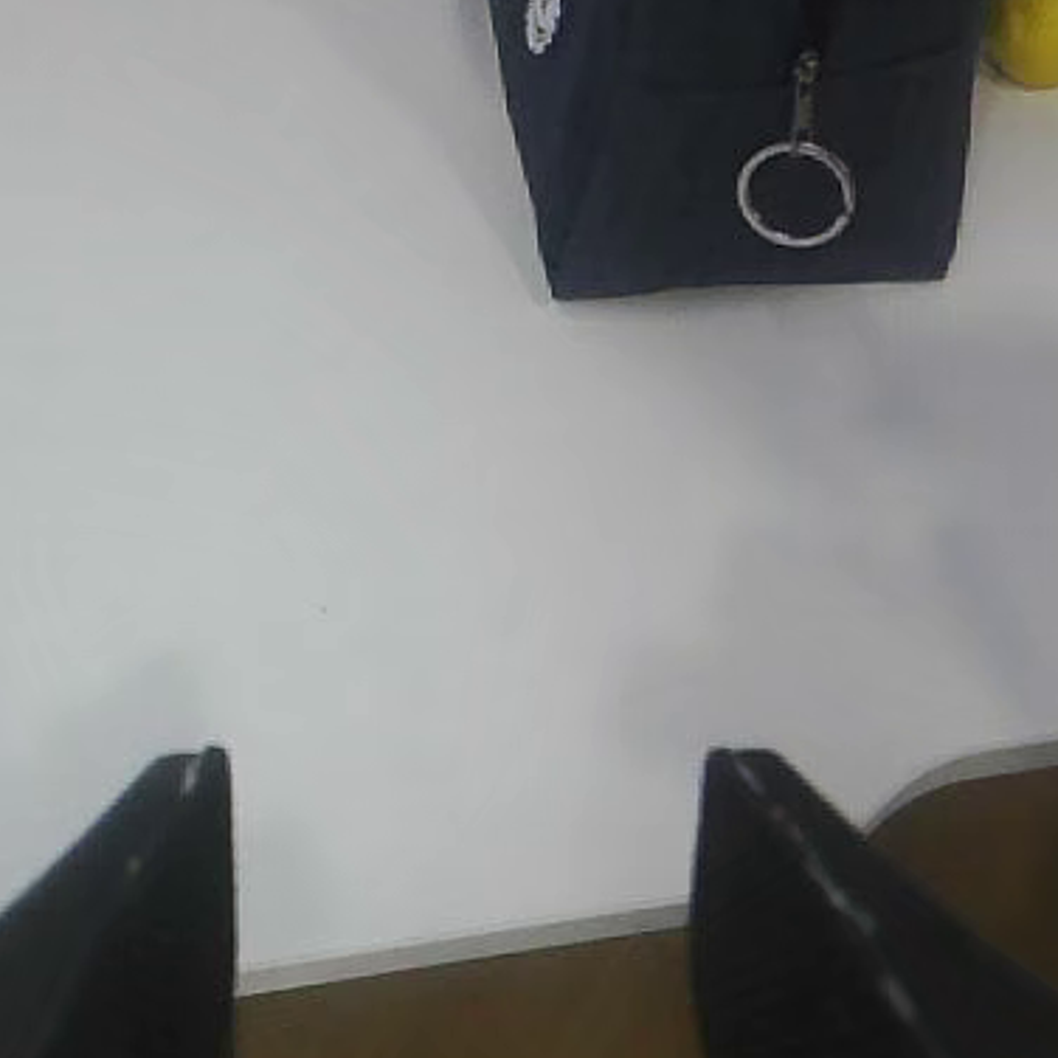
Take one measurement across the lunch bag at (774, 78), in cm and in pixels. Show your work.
True size: about 13.0 cm
Endpoints: (502, 78), (974, 78)
Apparent size = 974 - 502 = 472 px
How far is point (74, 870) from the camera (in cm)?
9.3
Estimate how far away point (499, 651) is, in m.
0.340
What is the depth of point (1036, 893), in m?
0.318
